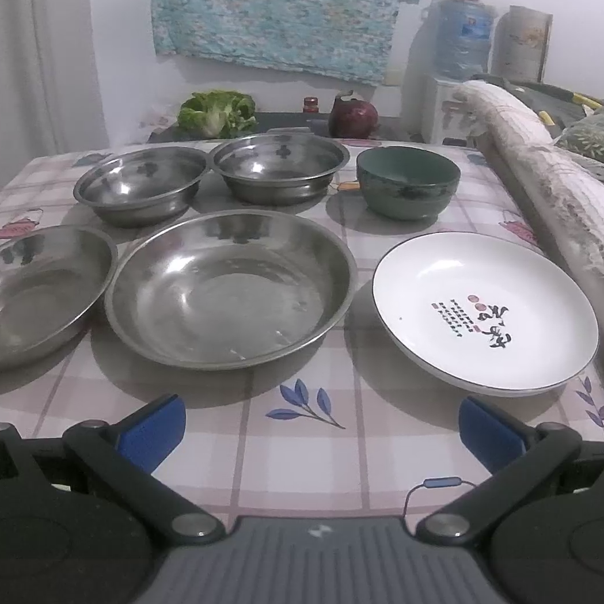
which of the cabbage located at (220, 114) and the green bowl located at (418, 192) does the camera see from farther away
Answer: the cabbage
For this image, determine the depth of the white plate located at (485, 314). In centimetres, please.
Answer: 32.6 cm
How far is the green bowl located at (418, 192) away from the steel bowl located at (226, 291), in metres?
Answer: 0.208 m
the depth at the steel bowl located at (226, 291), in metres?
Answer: 0.357 m
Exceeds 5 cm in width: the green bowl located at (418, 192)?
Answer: yes
